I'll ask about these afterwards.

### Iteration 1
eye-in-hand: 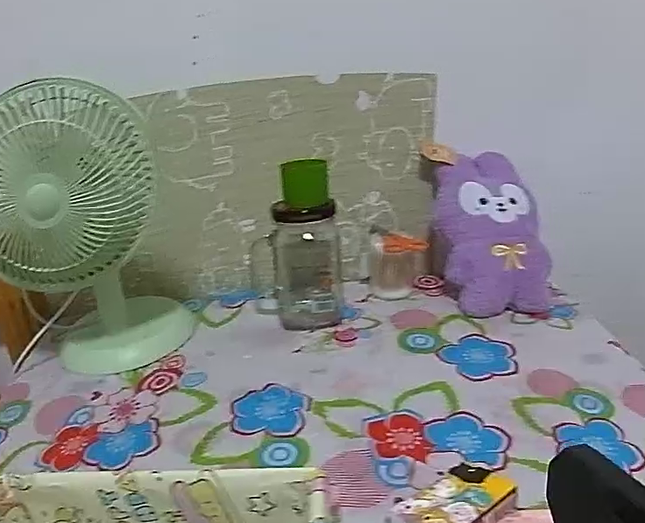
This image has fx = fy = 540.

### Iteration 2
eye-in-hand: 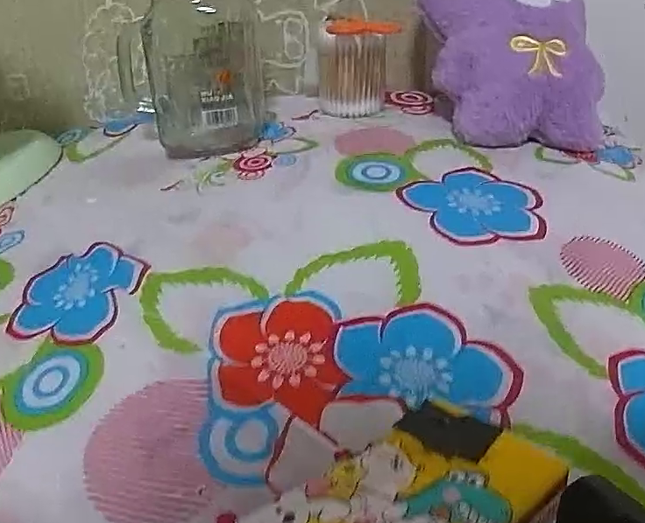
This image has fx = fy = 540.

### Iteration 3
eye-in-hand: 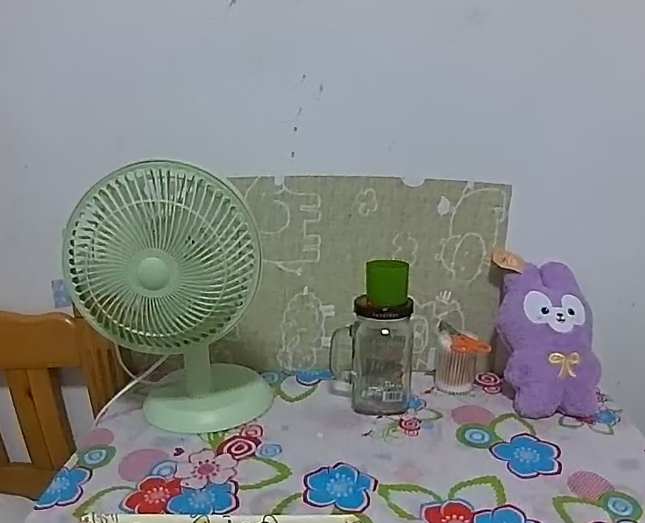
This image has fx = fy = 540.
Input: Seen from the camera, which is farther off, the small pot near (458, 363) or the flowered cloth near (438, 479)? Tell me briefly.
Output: The small pot is deeper.
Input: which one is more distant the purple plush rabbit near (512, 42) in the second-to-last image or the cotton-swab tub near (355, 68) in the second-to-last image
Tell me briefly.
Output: The cotton-swab tub is farther.
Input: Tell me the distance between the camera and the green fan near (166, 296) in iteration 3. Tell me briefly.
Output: Somewhere near 0.533 metres.
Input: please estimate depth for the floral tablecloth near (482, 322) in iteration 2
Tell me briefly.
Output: I'd estimate 0.214 metres.
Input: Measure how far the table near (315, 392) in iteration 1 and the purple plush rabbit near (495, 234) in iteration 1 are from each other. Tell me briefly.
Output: approx 0.289 metres
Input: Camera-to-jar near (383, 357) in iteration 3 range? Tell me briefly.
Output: 0.635 metres, roughly.
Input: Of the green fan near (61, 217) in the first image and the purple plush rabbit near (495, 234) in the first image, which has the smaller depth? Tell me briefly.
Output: The green fan is closest.
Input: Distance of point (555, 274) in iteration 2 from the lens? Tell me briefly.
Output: 0.240 metres or so.
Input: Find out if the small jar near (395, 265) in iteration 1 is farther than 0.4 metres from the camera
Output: yes
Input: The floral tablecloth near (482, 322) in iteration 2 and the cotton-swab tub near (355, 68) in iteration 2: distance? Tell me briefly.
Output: approx 0.269 metres
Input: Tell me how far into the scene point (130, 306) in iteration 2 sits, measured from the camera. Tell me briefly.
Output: It's 0.238 metres away.
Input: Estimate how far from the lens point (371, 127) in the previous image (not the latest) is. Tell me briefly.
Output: 0.403 metres, roughly.
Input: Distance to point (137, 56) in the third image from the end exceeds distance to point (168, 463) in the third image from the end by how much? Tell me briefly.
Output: It's 0.220 metres farther away.
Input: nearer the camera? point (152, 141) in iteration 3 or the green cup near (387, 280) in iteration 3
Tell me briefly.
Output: Looks like the green cup near (387, 280) in iteration 3.
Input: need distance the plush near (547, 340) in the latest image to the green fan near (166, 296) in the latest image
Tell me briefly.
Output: That's roughly 0.463 metres.
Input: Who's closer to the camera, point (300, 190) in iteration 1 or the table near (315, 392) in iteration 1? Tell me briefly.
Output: I'd say the table near (315, 392) in iteration 1.
